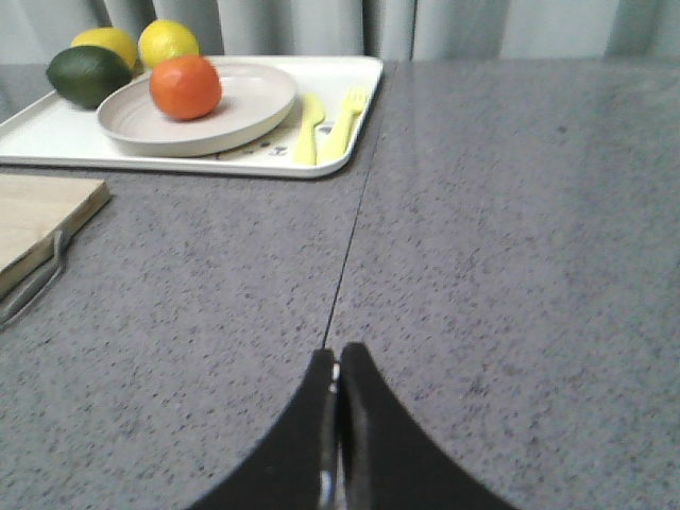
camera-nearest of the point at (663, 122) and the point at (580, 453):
the point at (580, 453)
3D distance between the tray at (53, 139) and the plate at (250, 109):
7.8 inches
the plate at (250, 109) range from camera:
22.2 inches
